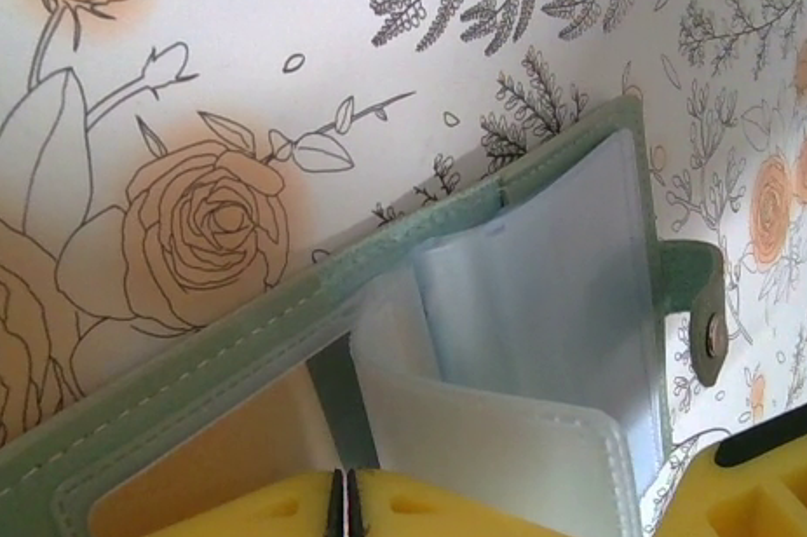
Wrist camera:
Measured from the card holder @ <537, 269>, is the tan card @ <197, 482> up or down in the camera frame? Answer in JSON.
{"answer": "down"}

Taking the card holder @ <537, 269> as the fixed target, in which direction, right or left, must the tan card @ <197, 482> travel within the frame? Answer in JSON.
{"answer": "right"}

